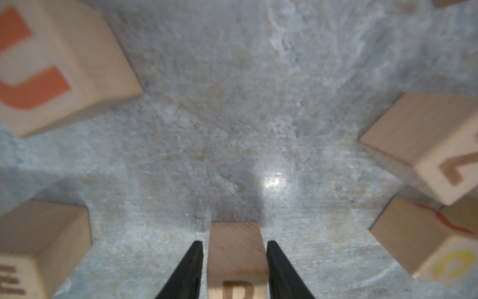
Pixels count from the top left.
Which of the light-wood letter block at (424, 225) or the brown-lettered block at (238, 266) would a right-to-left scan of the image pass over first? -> the light-wood letter block
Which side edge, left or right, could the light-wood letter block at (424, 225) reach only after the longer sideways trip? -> left
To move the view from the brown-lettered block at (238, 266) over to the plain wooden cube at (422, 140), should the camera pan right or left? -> right
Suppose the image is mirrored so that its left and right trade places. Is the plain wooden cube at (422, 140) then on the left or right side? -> left
